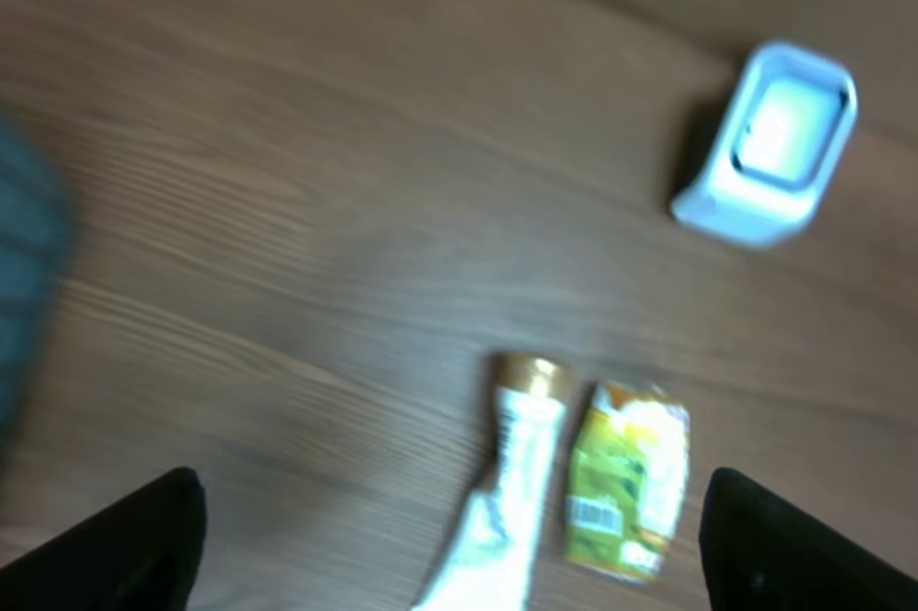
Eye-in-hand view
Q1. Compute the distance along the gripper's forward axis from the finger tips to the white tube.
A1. About 0.184 metres

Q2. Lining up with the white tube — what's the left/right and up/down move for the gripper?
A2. Right by 0.026 metres; down by 0.257 metres

